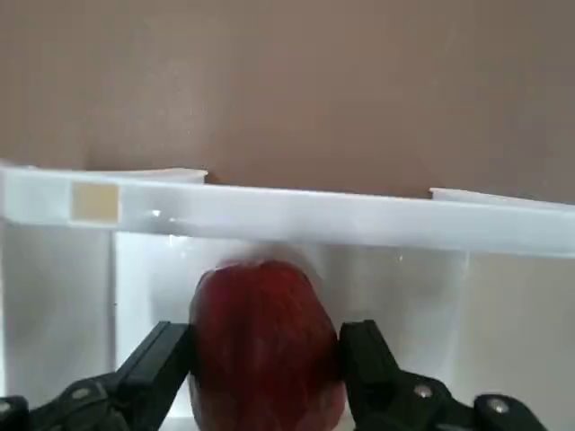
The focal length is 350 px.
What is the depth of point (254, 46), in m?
0.171
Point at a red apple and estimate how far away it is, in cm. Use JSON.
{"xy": [268, 377], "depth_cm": 11.3}
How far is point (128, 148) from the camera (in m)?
0.173
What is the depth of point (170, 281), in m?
0.185
